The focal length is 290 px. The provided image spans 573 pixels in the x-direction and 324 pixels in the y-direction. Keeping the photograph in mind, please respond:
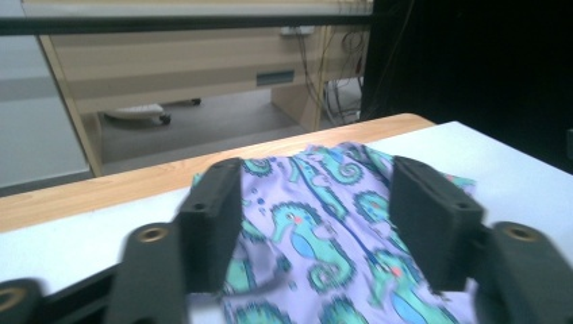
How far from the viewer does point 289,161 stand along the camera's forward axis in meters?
0.383

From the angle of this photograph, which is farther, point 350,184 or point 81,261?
point 350,184

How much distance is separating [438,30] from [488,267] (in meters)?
1.342

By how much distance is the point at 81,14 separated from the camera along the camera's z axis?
97.6 centimetres

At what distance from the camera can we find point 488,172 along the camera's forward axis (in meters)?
0.415

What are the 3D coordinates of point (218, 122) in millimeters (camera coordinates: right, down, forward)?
(-434, -253, 1852)

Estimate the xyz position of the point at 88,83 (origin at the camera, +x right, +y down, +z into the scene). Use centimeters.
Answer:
(-77.1, -30.9, 113.1)

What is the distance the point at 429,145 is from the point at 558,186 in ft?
0.556

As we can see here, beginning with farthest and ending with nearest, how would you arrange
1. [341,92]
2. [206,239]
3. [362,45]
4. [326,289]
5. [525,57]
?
[341,92]
[362,45]
[525,57]
[326,289]
[206,239]

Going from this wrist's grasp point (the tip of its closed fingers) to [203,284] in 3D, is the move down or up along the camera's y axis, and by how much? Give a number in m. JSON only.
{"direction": "down", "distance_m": 0.022}

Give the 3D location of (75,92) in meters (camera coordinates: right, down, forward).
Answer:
(-0.819, -0.270, 1.123)

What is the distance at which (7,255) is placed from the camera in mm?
262

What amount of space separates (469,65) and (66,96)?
1.507 m

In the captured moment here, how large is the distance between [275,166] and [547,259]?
0.330 m

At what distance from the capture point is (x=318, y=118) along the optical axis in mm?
1750

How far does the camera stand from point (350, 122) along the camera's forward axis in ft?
6.286

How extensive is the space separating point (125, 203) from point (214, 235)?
0.304 m

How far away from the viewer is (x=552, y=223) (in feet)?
1.082

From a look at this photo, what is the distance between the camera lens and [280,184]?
0.359 meters

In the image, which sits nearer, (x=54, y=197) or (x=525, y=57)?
(x=54, y=197)

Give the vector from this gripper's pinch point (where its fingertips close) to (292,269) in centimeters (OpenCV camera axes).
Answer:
(-0.5, 8.9, 14.9)

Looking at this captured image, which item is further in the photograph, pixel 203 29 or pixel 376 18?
pixel 376 18

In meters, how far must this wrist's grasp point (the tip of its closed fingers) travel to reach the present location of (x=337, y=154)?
0.305

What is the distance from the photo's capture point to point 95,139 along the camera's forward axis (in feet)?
4.606

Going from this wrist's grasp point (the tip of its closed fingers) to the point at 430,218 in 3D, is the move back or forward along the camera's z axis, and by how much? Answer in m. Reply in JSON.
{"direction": "back", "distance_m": 0.038}

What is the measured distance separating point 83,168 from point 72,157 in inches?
2.54

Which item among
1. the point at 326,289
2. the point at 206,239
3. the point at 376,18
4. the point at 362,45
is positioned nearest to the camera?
the point at 206,239
